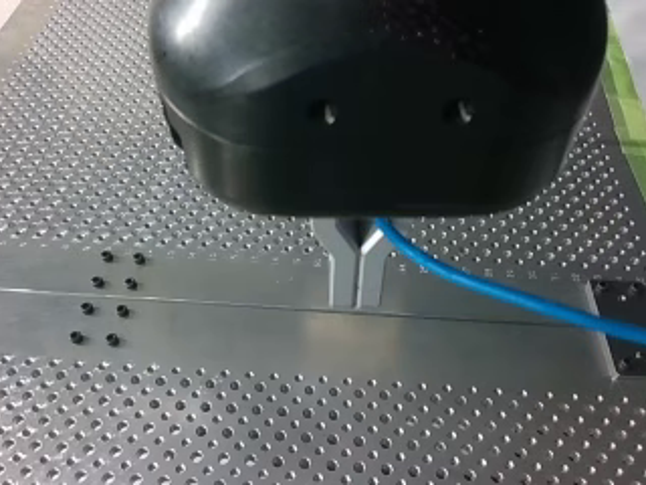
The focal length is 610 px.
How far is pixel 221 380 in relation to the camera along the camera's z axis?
0.489 meters

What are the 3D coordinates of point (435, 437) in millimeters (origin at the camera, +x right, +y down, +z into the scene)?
(85, 148, 463)

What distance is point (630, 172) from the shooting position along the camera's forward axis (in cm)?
67.8

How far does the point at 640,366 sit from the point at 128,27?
74.3 centimetres

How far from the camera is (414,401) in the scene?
484mm

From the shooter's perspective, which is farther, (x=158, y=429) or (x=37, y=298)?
(x=37, y=298)

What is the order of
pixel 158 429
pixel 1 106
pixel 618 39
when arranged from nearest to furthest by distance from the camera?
pixel 158 429
pixel 1 106
pixel 618 39

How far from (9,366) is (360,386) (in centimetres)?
28.4

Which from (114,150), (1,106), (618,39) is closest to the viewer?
(114,150)

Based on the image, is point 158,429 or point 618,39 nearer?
point 158,429

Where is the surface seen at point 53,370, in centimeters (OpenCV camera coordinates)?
(-21.7, 10.3, 48.9)

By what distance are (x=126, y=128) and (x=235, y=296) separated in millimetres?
277

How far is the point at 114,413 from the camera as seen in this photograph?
1.539 feet

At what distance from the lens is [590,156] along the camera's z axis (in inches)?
27.32

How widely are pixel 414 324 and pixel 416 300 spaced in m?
0.027

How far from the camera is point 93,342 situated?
50.9 centimetres

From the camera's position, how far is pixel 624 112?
2.471 feet

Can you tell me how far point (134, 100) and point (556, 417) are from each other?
57.3 cm

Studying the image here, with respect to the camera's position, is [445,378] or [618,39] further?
[618,39]

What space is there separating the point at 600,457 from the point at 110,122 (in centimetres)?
59.6

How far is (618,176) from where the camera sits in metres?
0.672

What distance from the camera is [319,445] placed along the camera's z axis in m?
0.455

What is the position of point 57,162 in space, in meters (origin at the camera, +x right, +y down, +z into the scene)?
(-0.285, -0.086, 0.658)
